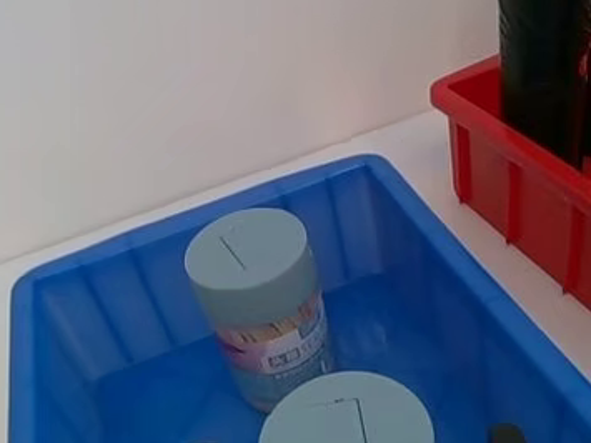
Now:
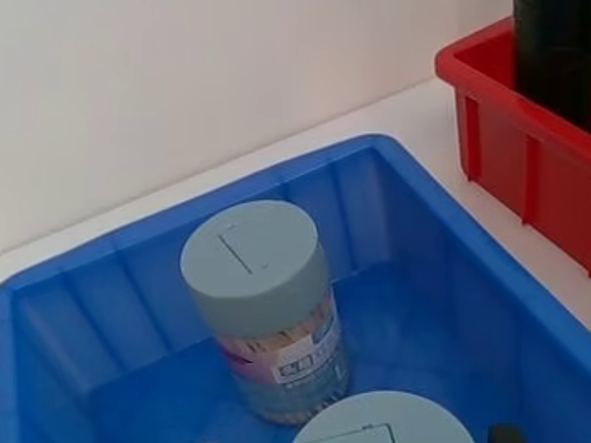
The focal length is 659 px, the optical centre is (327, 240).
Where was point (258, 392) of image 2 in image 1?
[250, 381]
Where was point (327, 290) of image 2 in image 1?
[315, 290]
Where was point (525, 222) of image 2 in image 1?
[508, 241]
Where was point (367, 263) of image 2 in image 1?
[358, 274]
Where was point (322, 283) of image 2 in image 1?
[309, 283]
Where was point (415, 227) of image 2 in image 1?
[400, 239]
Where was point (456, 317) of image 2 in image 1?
[435, 322]
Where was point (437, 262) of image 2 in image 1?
[418, 271]
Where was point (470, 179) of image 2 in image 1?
[461, 200]
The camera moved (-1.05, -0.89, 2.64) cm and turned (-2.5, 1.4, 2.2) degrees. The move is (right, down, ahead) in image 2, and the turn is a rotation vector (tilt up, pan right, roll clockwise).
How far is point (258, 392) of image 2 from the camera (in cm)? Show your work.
Same point in image 1: (250, 381)
Lens distortion: small
Without the rotation = (250, 381) rotated by (2.5, -1.4, -2.2) degrees = (239, 355)
Shift in y = 355 - 392 = -37 px
Pixels from centre = 355 - 240 = 115 px
Depth = (focal length * move down - pixels from centre * move ahead) / shift = (659 * (-0.89) - 115 * 2.64) / (-37) = (-586.51 - 303.6) / (-37) = -890.11 / (-37) = 24.1 cm
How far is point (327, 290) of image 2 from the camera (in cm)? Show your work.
Same point in image 1: (315, 290)
Lens distortion: small
Without the rotation = (315, 290) rotated by (2.5, -1.4, -2.2) degrees = (300, 262)
Shift in y = 262 - 290 = -28 px
Pixels from centre = 262 - 240 = 22 px
Depth = (focal length * move down - pixels from centre * move ahead) / shift = (659 * (-0.89) - 22 * 2.64) / (-28) = (-586.51 - 58.08) / (-28) = -644.59 / (-28) = 23.0 cm
